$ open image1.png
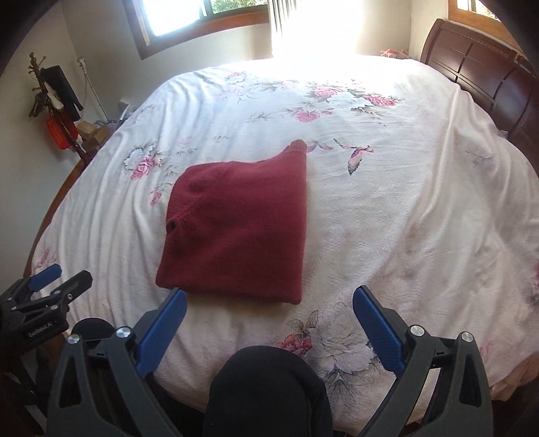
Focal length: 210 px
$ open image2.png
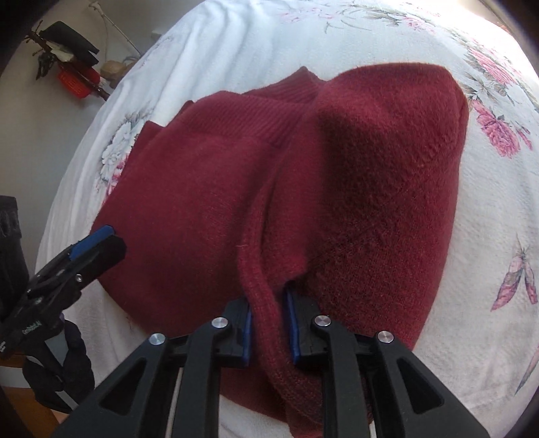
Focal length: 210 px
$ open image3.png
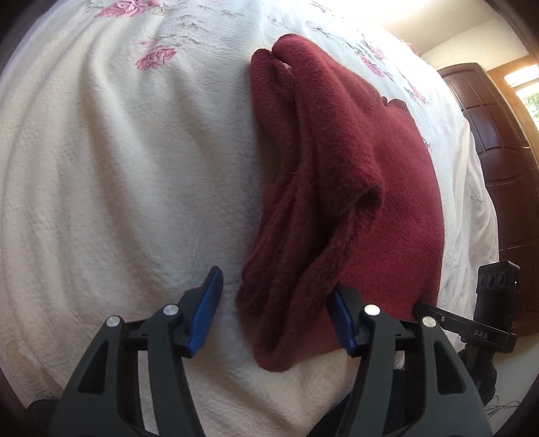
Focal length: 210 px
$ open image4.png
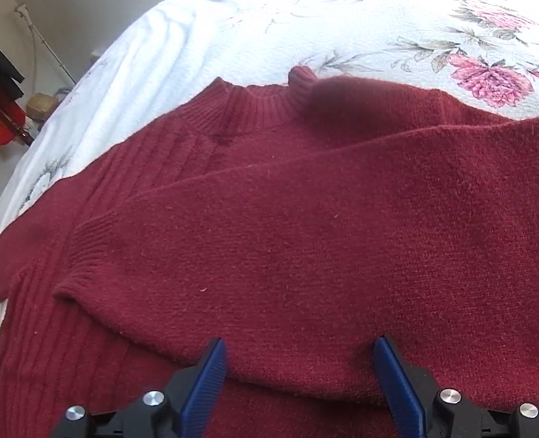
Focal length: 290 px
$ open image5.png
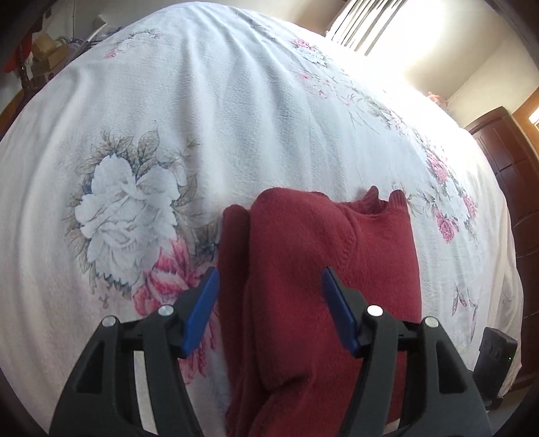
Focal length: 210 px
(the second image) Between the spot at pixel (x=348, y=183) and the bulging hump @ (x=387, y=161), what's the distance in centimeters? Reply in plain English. The real-world distance between the spot at pixel (x=348, y=183) and the bulging hump @ (x=387, y=161) is approximately 2.5 cm.
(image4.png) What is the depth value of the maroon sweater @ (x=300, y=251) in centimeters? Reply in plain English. Measured from the camera, the maroon sweater @ (x=300, y=251) is 14.7 cm away.
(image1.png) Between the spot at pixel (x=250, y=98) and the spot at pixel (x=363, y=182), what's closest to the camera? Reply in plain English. Comparing the spot at pixel (x=250, y=98) with the spot at pixel (x=363, y=182), the nearer to the camera is the spot at pixel (x=363, y=182).
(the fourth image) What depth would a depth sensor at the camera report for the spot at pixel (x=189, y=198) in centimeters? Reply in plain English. The spot at pixel (x=189, y=198) lies at roughly 20.1 cm from the camera.
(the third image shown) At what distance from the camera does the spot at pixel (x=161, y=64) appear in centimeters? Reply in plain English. The range from the camera to the spot at pixel (x=161, y=64) is 12.4 cm.
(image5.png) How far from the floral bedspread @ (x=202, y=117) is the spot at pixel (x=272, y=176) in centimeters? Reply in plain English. The segment joining the spot at pixel (x=272, y=176) and the floral bedspread @ (x=202, y=117) has a length of 13.9 cm.
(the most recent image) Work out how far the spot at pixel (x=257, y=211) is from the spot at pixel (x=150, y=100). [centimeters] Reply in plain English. A string stretched from the spot at pixel (x=257, y=211) to the spot at pixel (x=150, y=100) would measure 27.1 cm.
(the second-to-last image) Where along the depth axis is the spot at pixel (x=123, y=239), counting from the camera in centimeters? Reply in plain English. The camera's distance to the spot at pixel (x=123, y=239) comes out to 20.3 cm.
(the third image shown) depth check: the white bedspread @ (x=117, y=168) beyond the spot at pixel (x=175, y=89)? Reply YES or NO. NO.
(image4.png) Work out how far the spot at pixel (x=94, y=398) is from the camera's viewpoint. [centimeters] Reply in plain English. The estimated depth of the spot at pixel (x=94, y=398) from the camera is 13.1 cm.
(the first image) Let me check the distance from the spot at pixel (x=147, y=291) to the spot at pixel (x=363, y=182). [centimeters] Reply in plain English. Between the spot at pixel (x=147, y=291) and the spot at pixel (x=363, y=182), the distance is 51.3 cm.
